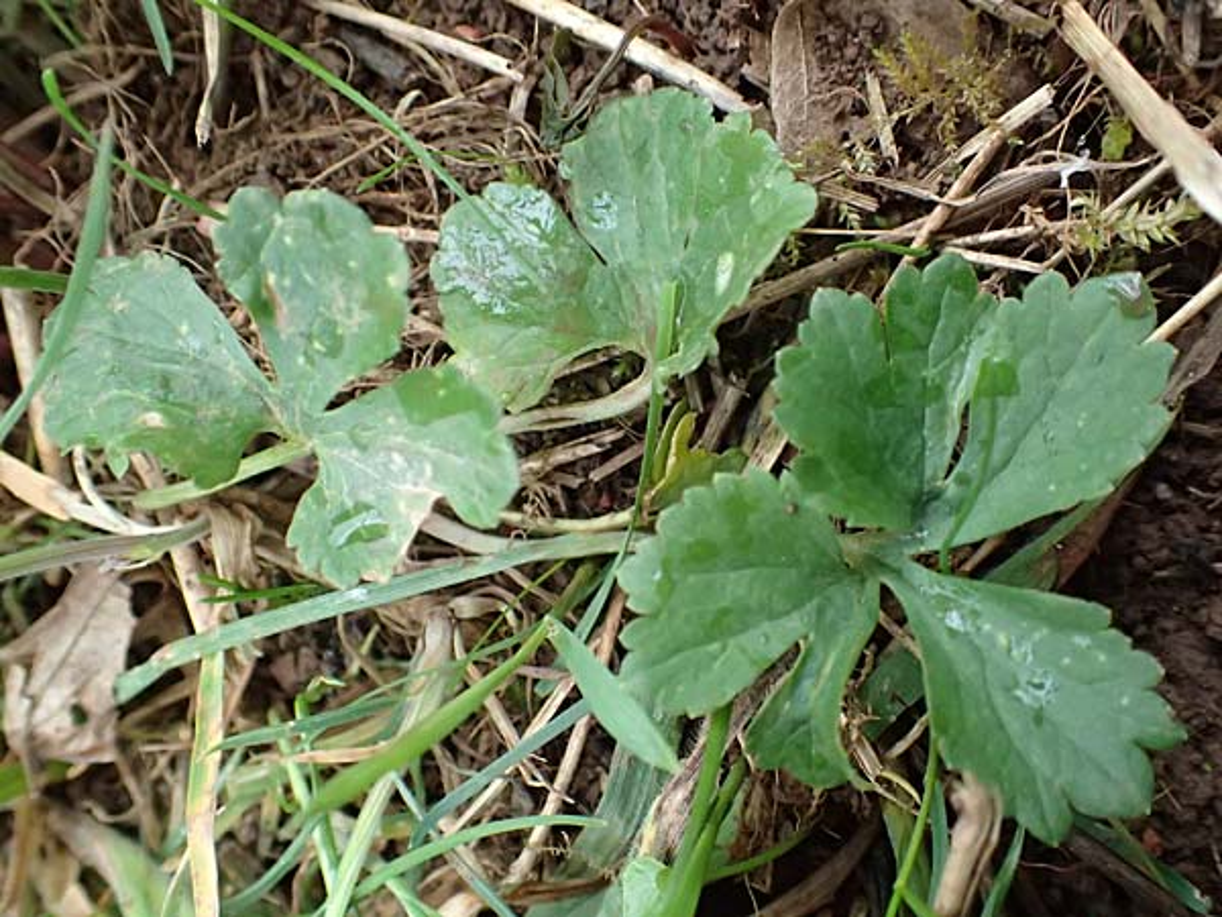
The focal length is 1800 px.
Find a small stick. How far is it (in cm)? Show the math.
Pixel: (569, 757)
Opposite edges: (520, 883), (624, 596)
Apparent size = sqrt((624 - 520)^2 + (883 - 596)^2) = 305 px
Real size: about 3.3 cm
Depth = focal length * real size / apparent size = 1800 * 3.3 / 305 = 19.5 cm
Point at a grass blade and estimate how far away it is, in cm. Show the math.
Pixel: (355, 602)
Opposite edges: (115, 683), (616, 532)
Apparent size = sqrt((616 - 115)^2 + (683 - 532)^2) = 523 px
Real size: about 5.6 cm
Depth = focal length * real size / apparent size = 1800 * 5.6 / 523 = 19.3 cm
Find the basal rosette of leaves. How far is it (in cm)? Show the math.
Pixel: (909, 506)
Opposite edges: (795, 771), (1068, 286)
Apparent size = sqrt((1068 - 795)^2 + (771 - 286)^2) = 557 px
Real size: about 5.3 cm
Depth = focal length * real size / apparent size = 1800 * 5.3 / 557 = 17.1 cm
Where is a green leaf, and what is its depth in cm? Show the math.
Pixel: (636, 237)
Opposite edges: (449, 331), (779, 155)
Apparent size = sqrt((779 - 449)^2 + (331 - 155)^2) = 374 px
Real size: about 4.0 cm
Depth = focal length * real size / apparent size = 1800 * 4.0 / 374 = 19.3 cm
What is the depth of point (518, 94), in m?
0.20
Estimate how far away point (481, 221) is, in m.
0.19
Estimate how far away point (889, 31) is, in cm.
19.2
